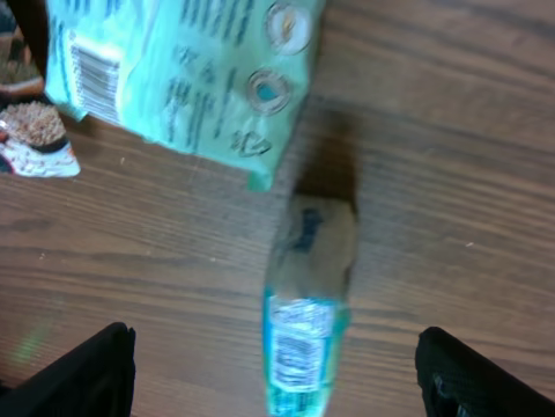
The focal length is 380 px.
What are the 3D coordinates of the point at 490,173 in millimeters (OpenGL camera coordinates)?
(74, 12, -127)

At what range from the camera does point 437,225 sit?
143 mm

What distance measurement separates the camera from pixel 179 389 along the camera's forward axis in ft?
0.85

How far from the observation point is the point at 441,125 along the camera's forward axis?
0.12 m

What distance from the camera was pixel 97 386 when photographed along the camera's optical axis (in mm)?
78

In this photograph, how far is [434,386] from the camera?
8.5 cm

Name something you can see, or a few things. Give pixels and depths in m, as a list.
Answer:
- small teal tube (306, 313): 0.105 m

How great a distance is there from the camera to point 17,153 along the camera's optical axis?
0.13 m

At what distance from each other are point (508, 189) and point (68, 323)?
0.821ft

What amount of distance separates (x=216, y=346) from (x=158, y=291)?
0.165ft

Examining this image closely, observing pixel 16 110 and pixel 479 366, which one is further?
pixel 16 110

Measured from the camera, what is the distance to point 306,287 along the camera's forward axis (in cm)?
10.4

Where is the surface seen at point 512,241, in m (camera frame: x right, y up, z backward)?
(0.090, -0.013, -0.141)

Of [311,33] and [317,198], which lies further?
[317,198]

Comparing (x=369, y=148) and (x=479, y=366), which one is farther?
(x=369, y=148)

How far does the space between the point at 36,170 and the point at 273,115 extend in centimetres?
9.5

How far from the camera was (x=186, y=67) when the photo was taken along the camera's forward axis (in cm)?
10.1

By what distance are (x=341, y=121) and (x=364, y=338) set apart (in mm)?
118
